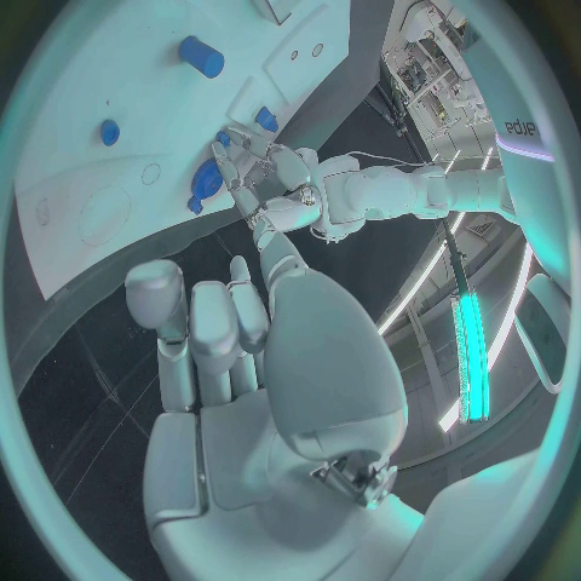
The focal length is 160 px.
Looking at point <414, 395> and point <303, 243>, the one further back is point <414, 395>.
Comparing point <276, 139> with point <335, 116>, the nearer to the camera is point <276, 139>.
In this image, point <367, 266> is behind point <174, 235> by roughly 24.7 inches.
